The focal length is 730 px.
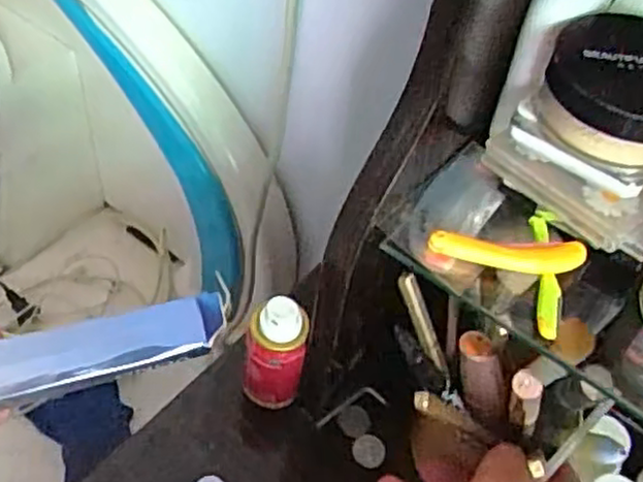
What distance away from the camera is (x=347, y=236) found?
31.6cm

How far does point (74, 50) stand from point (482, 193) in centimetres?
59.7

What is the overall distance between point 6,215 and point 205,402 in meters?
0.557

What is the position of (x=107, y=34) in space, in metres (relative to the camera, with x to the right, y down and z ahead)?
(-0.195, -0.189, 0.653)

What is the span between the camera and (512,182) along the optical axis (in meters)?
0.328

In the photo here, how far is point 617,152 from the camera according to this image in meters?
0.284

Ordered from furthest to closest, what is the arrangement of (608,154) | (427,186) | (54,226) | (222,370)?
(54,226) → (222,370) → (427,186) → (608,154)

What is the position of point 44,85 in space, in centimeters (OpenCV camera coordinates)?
(-31.7, -17.8, 81.9)

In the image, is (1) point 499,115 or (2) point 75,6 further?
(2) point 75,6

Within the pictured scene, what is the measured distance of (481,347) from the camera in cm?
33.1

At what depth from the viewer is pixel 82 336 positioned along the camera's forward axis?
303 millimetres

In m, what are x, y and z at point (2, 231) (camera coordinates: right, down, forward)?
(-0.390, -0.011, 0.883)

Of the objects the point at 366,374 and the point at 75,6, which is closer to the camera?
the point at 366,374

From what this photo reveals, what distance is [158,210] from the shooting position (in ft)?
2.956

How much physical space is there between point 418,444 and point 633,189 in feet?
0.599

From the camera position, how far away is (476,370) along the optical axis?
337 mm

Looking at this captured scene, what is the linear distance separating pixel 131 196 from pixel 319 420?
1.782 feet

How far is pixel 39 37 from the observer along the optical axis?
80.8 centimetres

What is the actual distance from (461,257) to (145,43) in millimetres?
442

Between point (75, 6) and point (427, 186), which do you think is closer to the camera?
point (427, 186)

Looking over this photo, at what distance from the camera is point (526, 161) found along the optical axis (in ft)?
1.044

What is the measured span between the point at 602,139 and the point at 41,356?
0.785ft

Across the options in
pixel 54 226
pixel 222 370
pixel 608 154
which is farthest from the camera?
pixel 54 226
